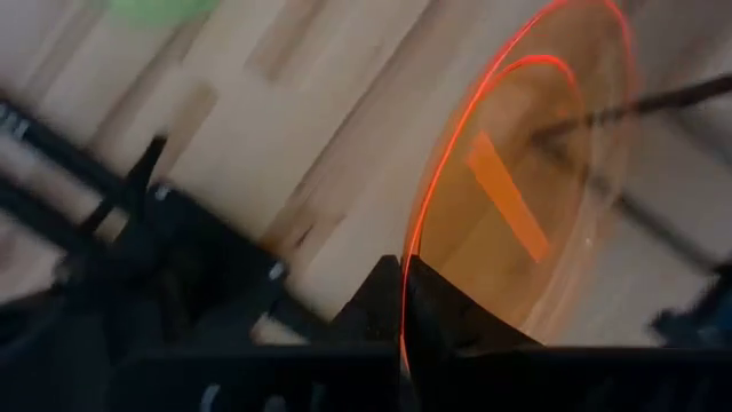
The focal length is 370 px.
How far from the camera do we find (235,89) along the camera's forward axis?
0.961 ft

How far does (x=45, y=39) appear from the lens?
0.933 feet

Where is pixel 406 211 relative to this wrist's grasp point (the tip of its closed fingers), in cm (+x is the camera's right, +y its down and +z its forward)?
(2.1, -1.8, 19.7)

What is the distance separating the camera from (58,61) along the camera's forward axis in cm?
28.6

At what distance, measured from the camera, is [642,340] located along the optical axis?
1.065 feet

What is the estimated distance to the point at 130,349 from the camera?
0.156 m

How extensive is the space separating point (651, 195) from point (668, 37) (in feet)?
0.423

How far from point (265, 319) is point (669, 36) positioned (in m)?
0.401

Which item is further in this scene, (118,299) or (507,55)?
(507,55)

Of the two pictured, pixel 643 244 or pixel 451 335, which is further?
pixel 643 244

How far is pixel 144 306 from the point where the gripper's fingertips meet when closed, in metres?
0.133

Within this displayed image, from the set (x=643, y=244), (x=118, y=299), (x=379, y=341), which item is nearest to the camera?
(x=379, y=341)

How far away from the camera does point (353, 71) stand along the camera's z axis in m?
0.295

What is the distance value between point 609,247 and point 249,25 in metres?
0.350

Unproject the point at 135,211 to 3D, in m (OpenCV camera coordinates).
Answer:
(-0.181, 0.001, 0.286)

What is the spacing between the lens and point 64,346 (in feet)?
0.446

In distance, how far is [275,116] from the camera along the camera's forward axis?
0.972ft

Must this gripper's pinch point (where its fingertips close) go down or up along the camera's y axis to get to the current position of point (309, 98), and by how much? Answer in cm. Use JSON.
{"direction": "up", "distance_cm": 10.7}

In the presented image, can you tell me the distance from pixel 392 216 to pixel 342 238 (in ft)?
0.149

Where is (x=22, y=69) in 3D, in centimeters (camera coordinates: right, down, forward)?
(-27.0, -10.9, 28.6)

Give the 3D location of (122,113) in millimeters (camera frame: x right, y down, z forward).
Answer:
(-196, -76, 292)

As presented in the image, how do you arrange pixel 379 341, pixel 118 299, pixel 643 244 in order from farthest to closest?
pixel 643 244 > pixel 118 299 > pixel 379 341

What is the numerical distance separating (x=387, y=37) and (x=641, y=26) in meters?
0.207

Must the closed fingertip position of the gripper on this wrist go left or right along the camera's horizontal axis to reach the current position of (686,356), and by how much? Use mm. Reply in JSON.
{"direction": "right", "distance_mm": 20}

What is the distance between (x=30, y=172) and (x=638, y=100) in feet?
1.628

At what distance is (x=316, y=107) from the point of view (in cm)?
29.6

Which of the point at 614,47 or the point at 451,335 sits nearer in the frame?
the point at 451,335
